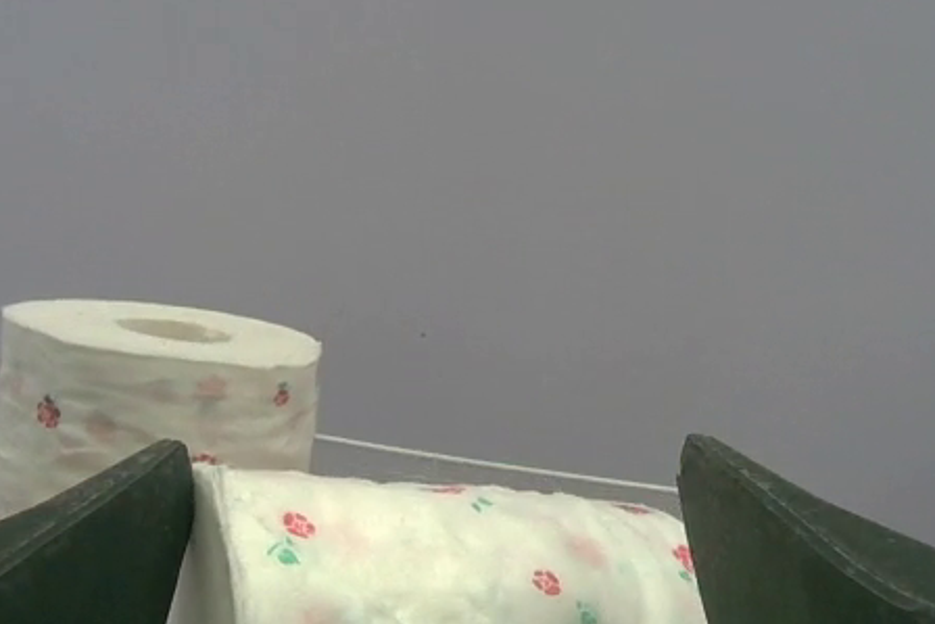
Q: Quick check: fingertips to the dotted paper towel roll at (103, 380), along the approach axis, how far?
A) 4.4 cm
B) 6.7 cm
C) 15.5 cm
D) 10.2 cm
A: B) 6.7 cm
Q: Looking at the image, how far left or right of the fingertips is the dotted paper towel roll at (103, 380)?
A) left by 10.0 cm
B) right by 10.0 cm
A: A) left by 10.0 cm
